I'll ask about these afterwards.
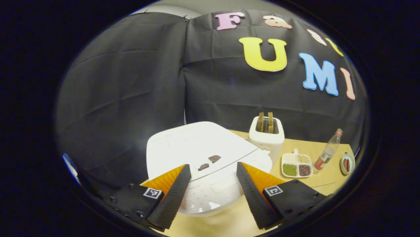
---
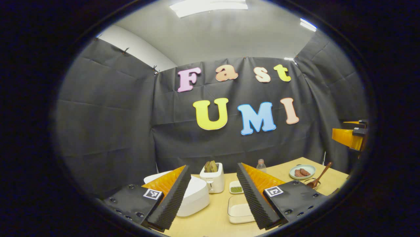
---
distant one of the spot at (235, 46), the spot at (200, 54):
the spot at (200, 54)
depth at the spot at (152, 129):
107.8 cm
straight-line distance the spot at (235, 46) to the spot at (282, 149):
277.3 cm
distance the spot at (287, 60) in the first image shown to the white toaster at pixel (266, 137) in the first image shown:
57.3 cm
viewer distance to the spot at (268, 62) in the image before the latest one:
48.4 cm
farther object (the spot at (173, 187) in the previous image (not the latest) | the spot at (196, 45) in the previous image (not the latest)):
the spot at (196, 45) in the previous image (not the latest)
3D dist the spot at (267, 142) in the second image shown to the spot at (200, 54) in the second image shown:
295.2 cm
